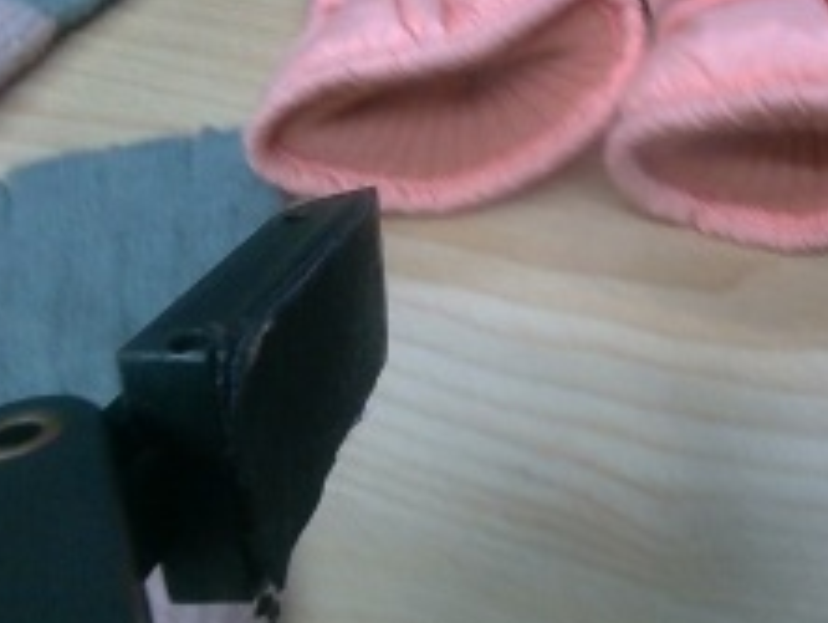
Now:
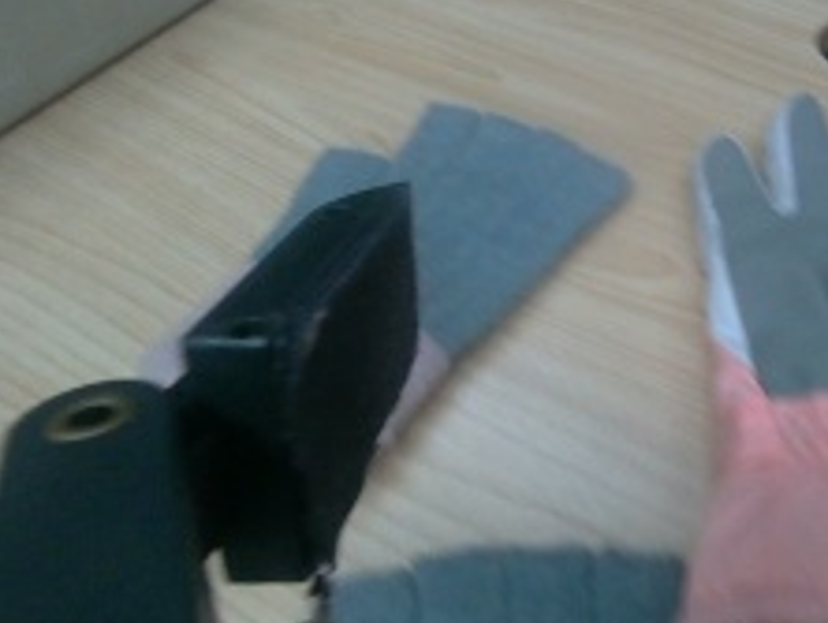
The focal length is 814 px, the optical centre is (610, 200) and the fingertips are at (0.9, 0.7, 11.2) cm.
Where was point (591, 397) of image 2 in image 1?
[209, 43]
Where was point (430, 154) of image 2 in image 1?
out of view
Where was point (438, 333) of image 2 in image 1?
[37, 1]
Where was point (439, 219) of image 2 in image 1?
out of view
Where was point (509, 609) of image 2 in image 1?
[104, 186]
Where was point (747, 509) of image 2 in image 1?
[312, 35]
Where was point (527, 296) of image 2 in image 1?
out of view
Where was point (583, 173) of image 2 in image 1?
out of view
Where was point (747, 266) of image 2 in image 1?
out of view
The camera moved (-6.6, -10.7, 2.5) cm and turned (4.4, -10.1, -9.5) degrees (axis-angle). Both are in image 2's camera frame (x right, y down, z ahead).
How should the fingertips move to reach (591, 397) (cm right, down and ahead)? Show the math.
Match in image 1: (209, 43)
Lens distortion: small
With the camera's turn undone = (209, 43) rotated by (-4.4, 10.1, 9.5) degrees = (401, 67)
Parallax in y = 67 - 397 = -330 px
Pixels from centre = 67 - 200 = -133 px
Depth = (focal length * move down - pixels from centre * move ahead) / parallax = (814 * (-10.7) - (-133) * 2.5) / (-330) = (-8709.8 - (-332.5)) / (-330) = -8377.3 / (-330) = 25.4 cm
Right of the camera = (x - centre x) * depth / focal length = (591 - 610) * 25.4 / 814 = -0.6 cm
Down from the camera = (y - centre y) * depth / focal length = (397 - 200) * 25.4 / 814 = 6.1 cm
Offset = (right, down, depth) - fingertips = (-0.6, 6.1, 25.4) - (0.9, 0.7, 11.2) = (-1.5, 5.4, 14.2) cm
Is that point where the fingertips would close? no
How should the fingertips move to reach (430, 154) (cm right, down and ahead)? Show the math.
Match in image 1: out of view, so can't triangulate
Depth ≈ 31.8 cm
Right of the camera = (x - centre x) * depth / focal length = (430 - 610) * 31.8 / 814 = -7.0 cm
Down from the camera = (y - centre y) * depth / focal length = (154 - 200) * 31.8 / 814 = -1.8 cm
Offset = (right, down, depth) - fingertips = (-7.0, -1.8, 31.8) - (0.9, 0.7, 11.2) = (-7.9, -2.5, 20.6) cm
Is that point where the fingertips would close? no
